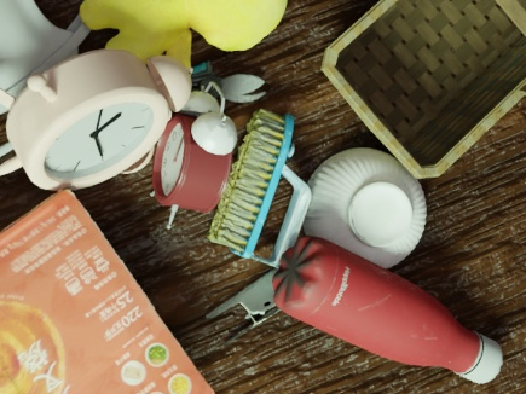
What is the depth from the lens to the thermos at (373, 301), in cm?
100.1
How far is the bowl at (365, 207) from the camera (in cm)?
101.6
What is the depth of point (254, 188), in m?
0.979
